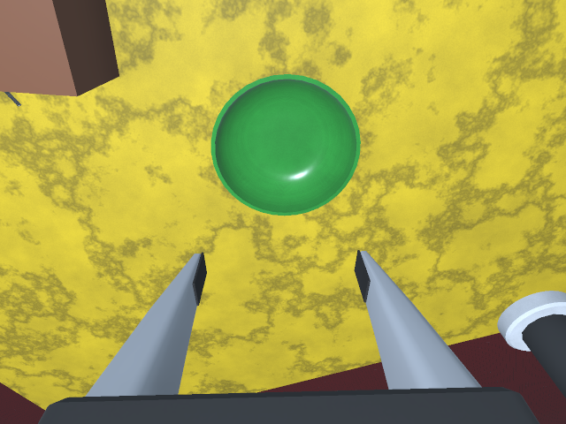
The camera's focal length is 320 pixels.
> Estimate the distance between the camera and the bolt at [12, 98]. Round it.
24 centimeters
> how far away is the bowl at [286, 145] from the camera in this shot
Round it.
27 centimeters
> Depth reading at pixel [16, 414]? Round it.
167 centimeters
